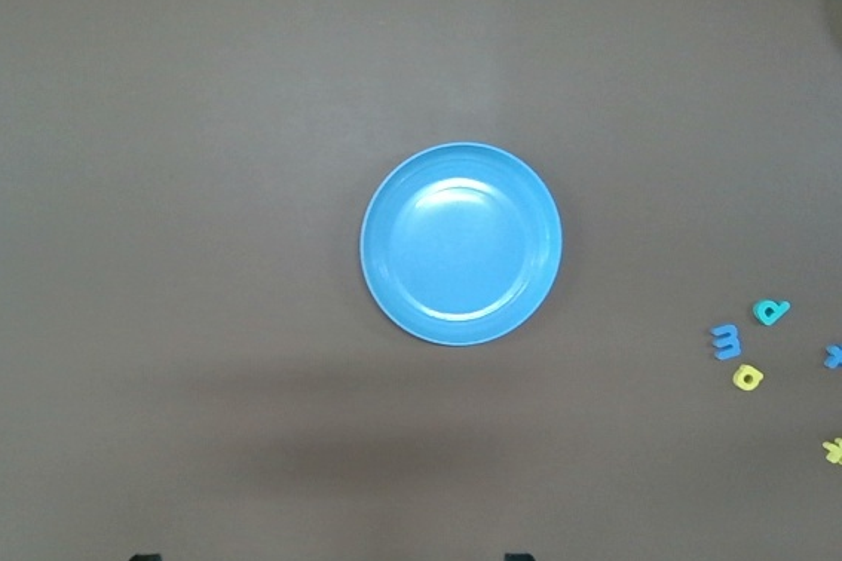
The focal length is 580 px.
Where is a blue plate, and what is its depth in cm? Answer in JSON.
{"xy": [461, 244], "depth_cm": 58.3}
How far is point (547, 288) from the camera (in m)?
0.576
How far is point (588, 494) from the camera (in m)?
0.647
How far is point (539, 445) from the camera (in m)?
0.635
